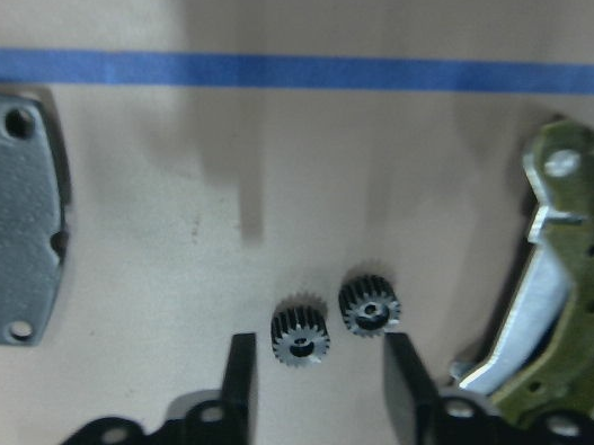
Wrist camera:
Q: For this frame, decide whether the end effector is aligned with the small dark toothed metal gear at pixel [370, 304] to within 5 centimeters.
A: yes
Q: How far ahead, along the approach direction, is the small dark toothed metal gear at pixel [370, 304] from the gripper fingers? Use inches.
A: 1.4 inches
